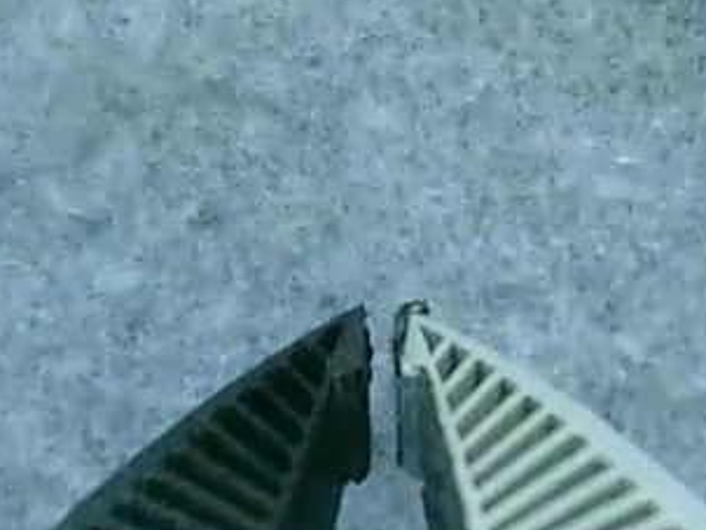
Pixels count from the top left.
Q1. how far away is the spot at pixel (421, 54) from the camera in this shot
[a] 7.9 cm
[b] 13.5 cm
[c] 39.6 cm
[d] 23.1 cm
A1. [b]

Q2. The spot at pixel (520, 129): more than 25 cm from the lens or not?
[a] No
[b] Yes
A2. [a]

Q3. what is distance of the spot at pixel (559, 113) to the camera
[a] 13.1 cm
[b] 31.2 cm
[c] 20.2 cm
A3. [a]

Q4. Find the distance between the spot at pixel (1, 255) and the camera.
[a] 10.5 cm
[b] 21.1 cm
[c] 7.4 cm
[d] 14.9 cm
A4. [d]

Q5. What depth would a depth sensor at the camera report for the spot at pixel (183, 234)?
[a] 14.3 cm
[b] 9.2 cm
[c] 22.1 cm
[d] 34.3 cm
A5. [a]

